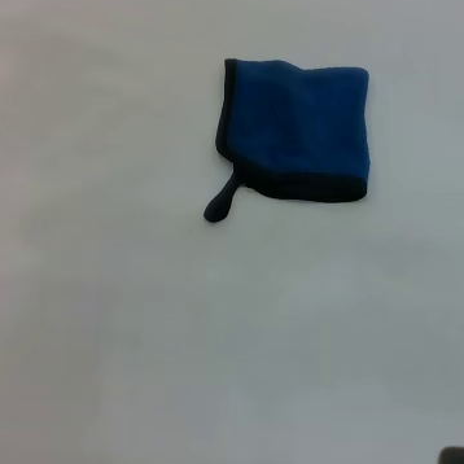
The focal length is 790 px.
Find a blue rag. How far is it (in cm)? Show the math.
Pixel: (298, 130)
Opposite edges: (215, 141), (366, 145)
Size in the image = sqrt((366 - 215)^2 + (145 - 141)^2) = 151 px
True size: about 11.2 cm
Distance = focal length * true size / size in the image = 790 * 11.2 / 151 = 58.6 cm
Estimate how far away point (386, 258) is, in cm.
54.3
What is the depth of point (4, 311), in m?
0.53
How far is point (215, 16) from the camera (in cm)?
65.1
